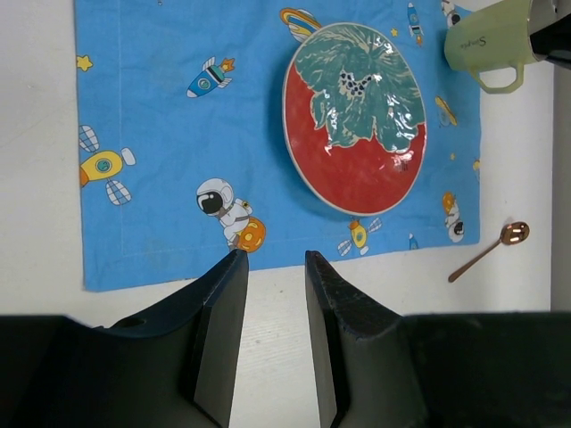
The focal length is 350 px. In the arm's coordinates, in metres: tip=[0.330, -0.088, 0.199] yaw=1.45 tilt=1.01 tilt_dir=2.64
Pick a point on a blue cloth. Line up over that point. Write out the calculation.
Blue cloth: at (144, 49)
Going straight down, the gripper lands at: (173, 241)
Offset right in the image ~ -0.028 m
Offset up in the image ~ 0.163 m
Image right, in the arm's axes = (cos(yaw), sin(yaw)) = (cos(1.45), sin(1.45)) = (0.121, 0.993)
Image up, in the arm's axes = (-sin(yaw), cos(yaw)) = (-0.993, 0.121)
Move = offset right * image right + offset up * image up = -0.028 * (0.121, 0.993) + 0.163 * (-0.993, 0.121) = (-0.165, -0.008) m
Target = tip + move = (0.330, -0.088) + (-0.165, -0.008) = (0.165, -0.096) m
Distance to move = sqrt((-0.165)**2 + (-0.008)**2) = 0.165 m
Lined up to begin with (within 0.02 m)? 0.165 >= 0.02, so no
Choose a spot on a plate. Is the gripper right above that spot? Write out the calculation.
Plate: at (353, 106)
Going straight down, the gripper lands at: (173, 241)
Offset right in the image ~ 0.199 m
Offset up in the image ~ 0.151 m
Image right, in the arm's axes = (cos(yaw), sin(yaw)) = (cos(1.45), sin(1.45)) = (0.121, 0.993)
Image up, in the arm's axes = (-sin(yaw), cos(yaw)) = (-0.993, 0.121)
Move = offset right * image right + offset up * image up = 0.199 * (0.121, 0.993) + 0.151 * (-0.993, 0.121) = (-0.126, 0.216) m
Target = tip + move = (0.330, -0.088) + (-0.126, 0.216) = (0.204, 0.128) m
Distance to move = sqrt((-0.126)**2 + 0.216**2) = 0.250 m
Lined up (within 0.02 m)? 0.250 >= 0.02, so no
